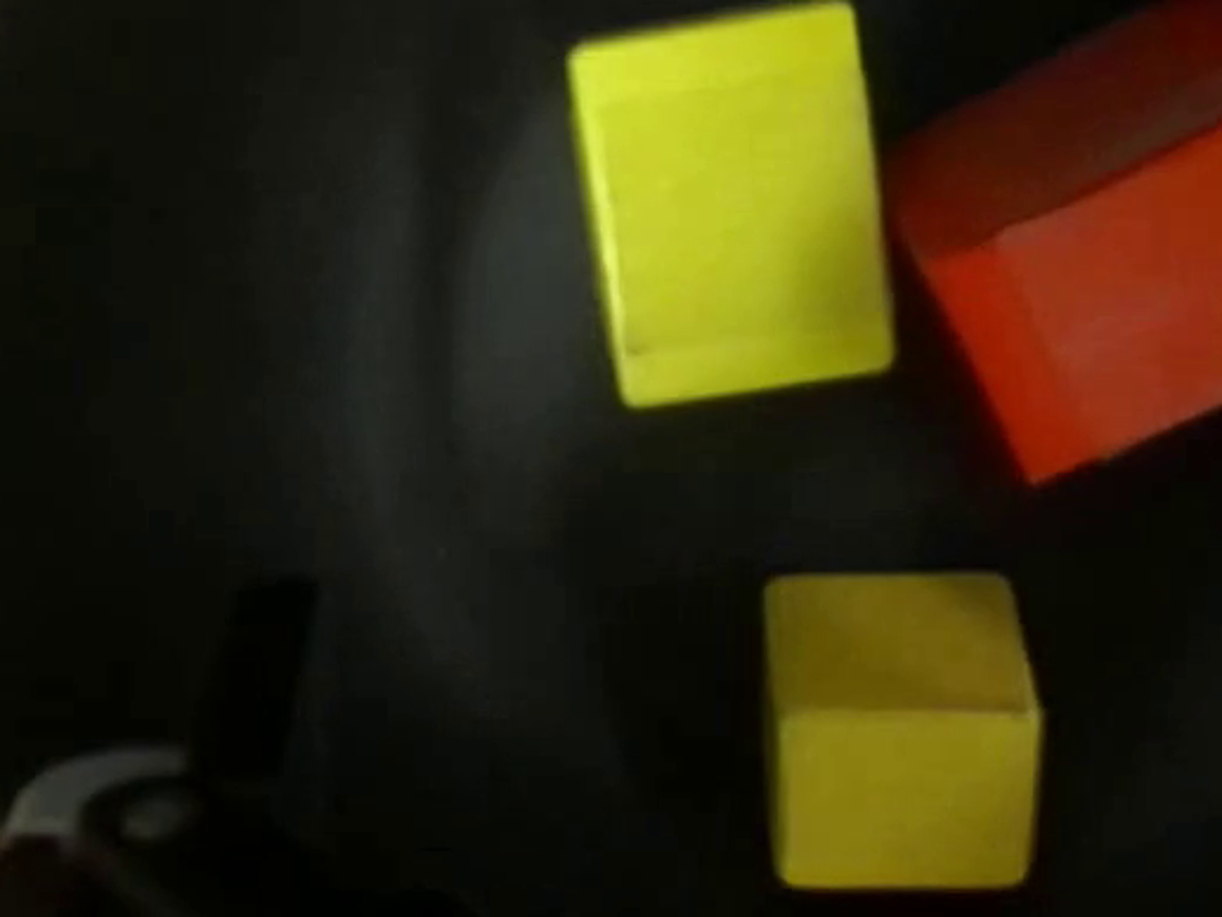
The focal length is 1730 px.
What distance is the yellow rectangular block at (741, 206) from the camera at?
roughly 17.0 cm
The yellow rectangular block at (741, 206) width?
roughly 2.8 cm
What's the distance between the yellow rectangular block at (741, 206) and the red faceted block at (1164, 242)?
roughly 3.9 cm
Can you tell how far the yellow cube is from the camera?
roughly 18.0 cm
